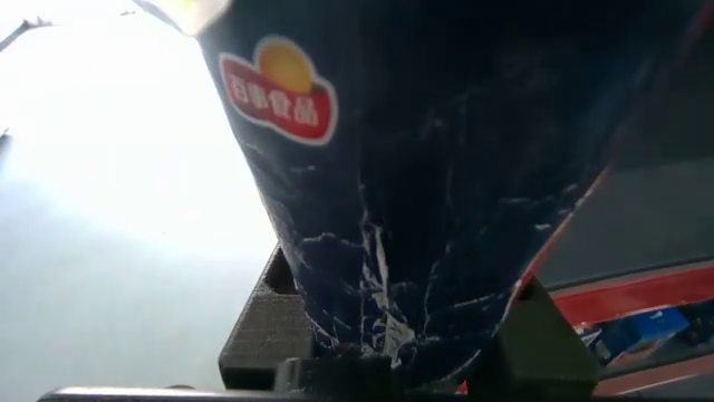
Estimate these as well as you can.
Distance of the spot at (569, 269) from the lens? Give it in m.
~0.395m

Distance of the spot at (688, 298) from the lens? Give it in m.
~0.410m

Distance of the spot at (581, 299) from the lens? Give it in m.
~0.383m

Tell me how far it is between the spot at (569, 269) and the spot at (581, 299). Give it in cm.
~3.3cm

